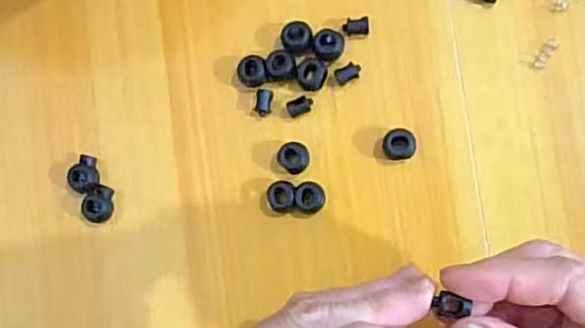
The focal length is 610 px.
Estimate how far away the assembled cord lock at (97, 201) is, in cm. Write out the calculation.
Edges: (99, 184), (99, 224)
True span ~ 2.3 cm
Span in pixels = 224 - 184 = 40 px
Distance = focal length * true span / span in pixels = 610 * 2.3 / 40 = 35.1 cm
